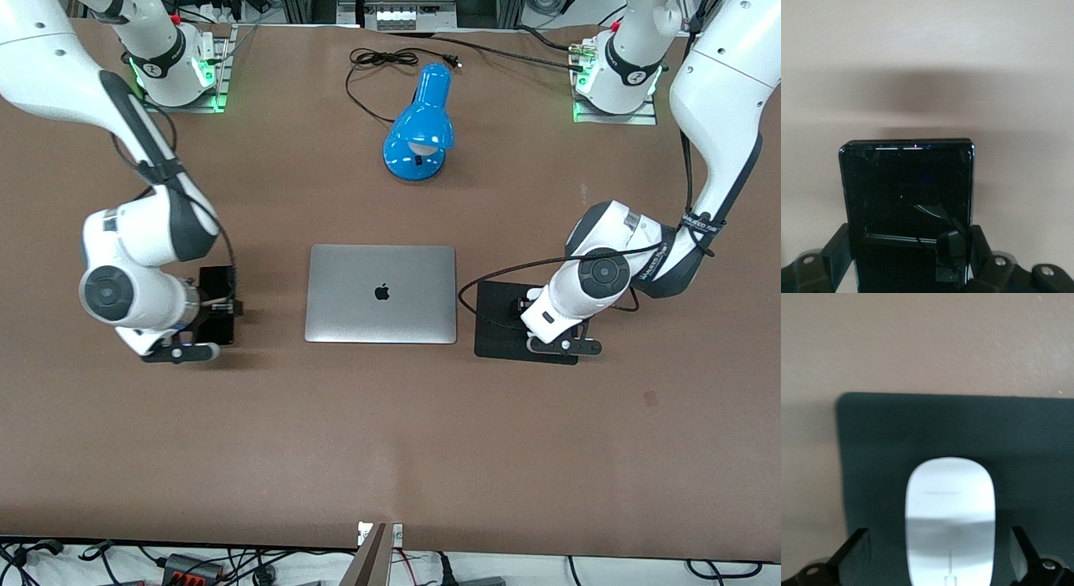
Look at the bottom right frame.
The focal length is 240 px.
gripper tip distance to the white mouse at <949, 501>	2.9 cm
